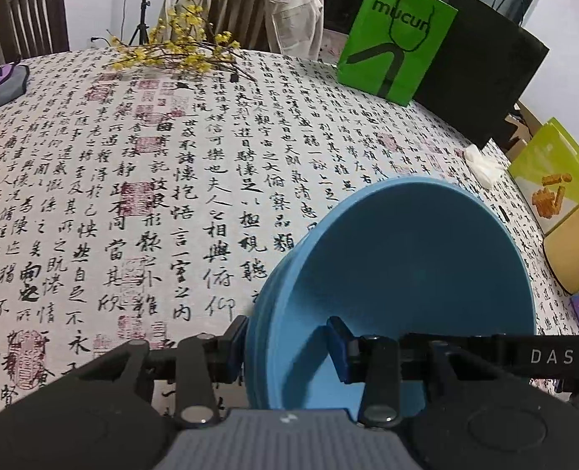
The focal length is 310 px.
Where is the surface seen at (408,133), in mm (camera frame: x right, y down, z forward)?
(238, -204, 573)

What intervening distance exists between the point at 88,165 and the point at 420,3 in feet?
2.11

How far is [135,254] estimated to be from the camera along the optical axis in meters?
0.28

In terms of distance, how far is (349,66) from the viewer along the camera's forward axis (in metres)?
0.60

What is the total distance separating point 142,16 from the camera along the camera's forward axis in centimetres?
125.4

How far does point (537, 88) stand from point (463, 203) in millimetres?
3156

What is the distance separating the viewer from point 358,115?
0.55 m

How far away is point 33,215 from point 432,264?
382mm

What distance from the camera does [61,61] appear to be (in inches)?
18.06

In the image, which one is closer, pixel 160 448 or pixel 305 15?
pixel 160 448

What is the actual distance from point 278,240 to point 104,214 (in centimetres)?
19.0

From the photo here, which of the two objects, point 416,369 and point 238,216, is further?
point 238,216

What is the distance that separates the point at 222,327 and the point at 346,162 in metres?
0.30

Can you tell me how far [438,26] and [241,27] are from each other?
0.89 metres

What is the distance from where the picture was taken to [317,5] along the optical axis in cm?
100.8

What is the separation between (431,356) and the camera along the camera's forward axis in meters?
0.09

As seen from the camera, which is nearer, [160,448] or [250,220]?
[160,448]

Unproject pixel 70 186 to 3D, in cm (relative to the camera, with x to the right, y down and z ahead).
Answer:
(-25.5, -5.9, 29.7)

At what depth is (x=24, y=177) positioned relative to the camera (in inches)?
11.15

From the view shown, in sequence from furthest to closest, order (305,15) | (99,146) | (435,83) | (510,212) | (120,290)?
(305,15)
(435,83)
(510,212)
(99,146)
(120,290)

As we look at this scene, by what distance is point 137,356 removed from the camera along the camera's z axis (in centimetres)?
8.2

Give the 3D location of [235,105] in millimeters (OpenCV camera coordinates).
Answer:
(-87, -209, 468)

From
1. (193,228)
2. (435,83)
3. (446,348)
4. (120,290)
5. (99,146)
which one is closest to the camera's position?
(446,348)
